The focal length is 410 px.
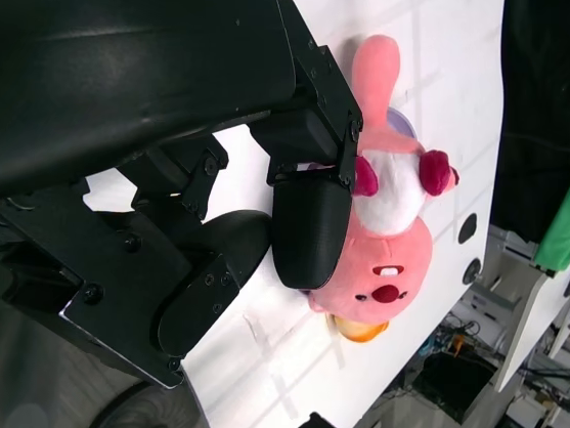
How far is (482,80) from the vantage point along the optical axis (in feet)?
1.716

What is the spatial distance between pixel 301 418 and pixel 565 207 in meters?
0.767

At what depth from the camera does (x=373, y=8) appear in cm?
33.9

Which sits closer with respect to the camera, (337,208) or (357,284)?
(337,208)

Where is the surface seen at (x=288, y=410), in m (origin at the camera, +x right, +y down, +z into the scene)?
(0.004, 0.255, 0.531)

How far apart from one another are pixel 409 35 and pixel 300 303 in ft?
0.980

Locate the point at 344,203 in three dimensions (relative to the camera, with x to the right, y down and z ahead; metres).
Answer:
(0.021, -0.004, 0.144)

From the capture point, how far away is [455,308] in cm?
295.0

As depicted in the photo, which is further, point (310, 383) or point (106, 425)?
point (106, 425)

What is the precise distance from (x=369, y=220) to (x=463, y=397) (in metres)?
3.113

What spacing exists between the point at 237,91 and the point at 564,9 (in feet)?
2.969

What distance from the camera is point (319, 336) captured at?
506mm

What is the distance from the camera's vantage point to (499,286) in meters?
3.758

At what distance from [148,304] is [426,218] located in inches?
21.37

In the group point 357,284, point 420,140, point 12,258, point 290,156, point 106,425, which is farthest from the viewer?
point 106,425

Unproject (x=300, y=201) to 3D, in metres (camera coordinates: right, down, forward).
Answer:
(0.005, -0.004, 0.141)

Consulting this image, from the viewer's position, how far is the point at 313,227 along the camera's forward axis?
140 mm

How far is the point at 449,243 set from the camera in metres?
0.680

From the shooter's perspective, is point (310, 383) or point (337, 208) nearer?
point (337, 208)

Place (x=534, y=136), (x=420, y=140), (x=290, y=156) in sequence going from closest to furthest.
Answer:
(x=290, y=156) < (x=420, y=140) < (x=534, y=136)

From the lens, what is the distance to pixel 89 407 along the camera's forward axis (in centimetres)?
121.2

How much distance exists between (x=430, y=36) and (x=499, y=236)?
86.4cm

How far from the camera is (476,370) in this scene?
297.1 centimetres
